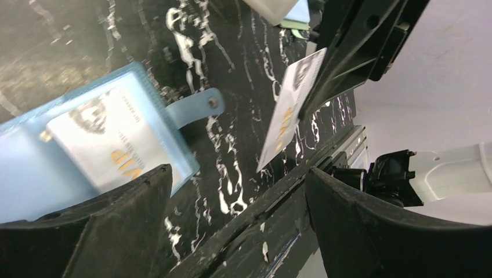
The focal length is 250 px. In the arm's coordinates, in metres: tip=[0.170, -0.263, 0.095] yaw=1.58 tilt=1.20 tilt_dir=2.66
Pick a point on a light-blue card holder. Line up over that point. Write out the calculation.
Light-blue card holder: pixel (35, 174)
Going straight down, the gripper lands at: (156, 168)
Gap right in the picture ≈ -0.081 m
Gap up in the picture ≈ -0.002 m
Picture right, in the arm's axes = (cos(yaw), sin(yaw)) = (cos(1.58), sin(1.58)) = (-0.009, 1.000)
Picture up, in the arm's axes = (-sin(yaw), cos(yaw)) = (-1.000, -0.009)
Move = gap right * picture right + gap up * picture up = -0.081 * (-0.009, 1.000) + (-0.002) * (-1.000, -0.009) = (0.003, -0.081) m
Target = tip + move = (0.170, -0.263) + (0.003, -0.081) = (0.173, -0.344) m
Distance to move = sqrt(0.003^2 + (-0.081)^2) = 0.081 m
Lined up before the move (within 0.02 m)? 0.081 >= 0.02, so no
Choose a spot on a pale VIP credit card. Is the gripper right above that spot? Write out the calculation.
Pale VIP credit card: pixel (116, 142)
Going straight down, the gripper lands at: (156, 168)
Gap right in the picture ≈ -0.038 m
Gap up in the picture ≈ 0.018 m
Picture right, in the arm's axes = (cos(yaw), sin(yaw)) = (cos(1.58), sin(1.58)) = (-0.009, 1.000)
Picture up, in the arm's axes = (-sin(yaw), cos(yaw)) = (-1.000, -0.009)
Move = gap right * picture right + gap up * picture up = -0.038 * (-0.009, 1.000) + 0.018 * (-1.000, -0.009) = (-0.018, -0.038) m
Target = tip + move = (0.170, -0.263) + (-0.018, -0.038) = (0.152, -0.301) m
Distance to move = sqrt((-0.018)^2 + (-0.038)^2) = 0.042 m
Lined up (within 0.02 m)? 0.042 >= 0.02, so no
